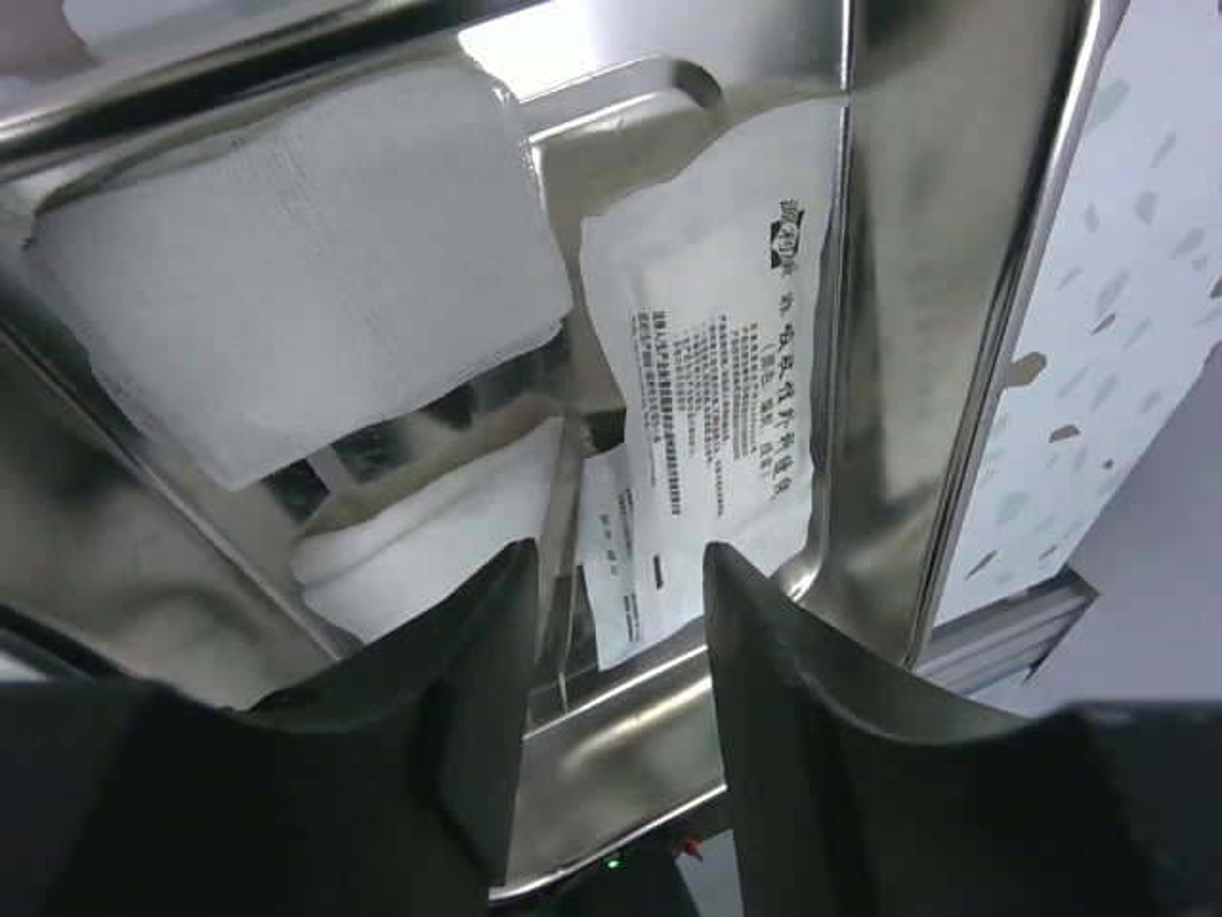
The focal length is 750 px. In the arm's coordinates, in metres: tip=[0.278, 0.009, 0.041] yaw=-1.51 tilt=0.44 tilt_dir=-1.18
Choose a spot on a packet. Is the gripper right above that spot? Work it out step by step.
Packet: pixel (718, 363)
Spot straight below the gripper: (572, 479)
Error right in the image ≈ 0.033 m
Error up in the image ≈ 0.024 m
Image right, in the arm's axes = (cos(yaw), sin(yaw)) = (cos(-1.51), sin(-1.51)) = (0.061, -0.998)
Image up, in the arm's axes = (-sin(yaw), cos(yaw)) = (0.998, 0.061)
Move = error right * image right + error up * image up = 0.033 * (0.061, -0.998) + 0.024 * (0.998, 0.061) = (0.026, -0.031) m
New position = tip + move = (0.278, 0.009) + (0.026, -0.031) = (0.304, -0.022) m
Length of the move = sqrt(0.026^2 + (-0.031)^2) = 0.040 m
Lined up (within 0.02 m)? 0.040 >= 0.02, so no
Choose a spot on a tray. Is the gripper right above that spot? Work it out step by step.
Tray: pixel (963, 268)
Spot straight below the gripper: (572, 479)
Error right in the image ≈ 0.067 m
Error up in the image ≈ 0.049 m
Image right, in the arm's axes = (cos(yaw), sin(yaw)) = (cos(-1.51), sin(-1.51)) = (0.061, -0.998)
Image up, in the arm's axes = (-sin(yaw), cos(yaw)) = (0.998, 0.061)
Move = error right * image right + error up * image up = 0.067 * (0.061, -0.998) + 0.049 * (0.998, 0.061) = (0.053, -0.064) m
New position = tip + move = (0.278, 0.009) + (0.053, -0.064) = (0.331, -0.055) m
Length of the move = sqrt(0.053^2 + (-0.064)^2) = 0.083 m
Lined up (within 0.02 m)? 0.083 >= 0.02, so no
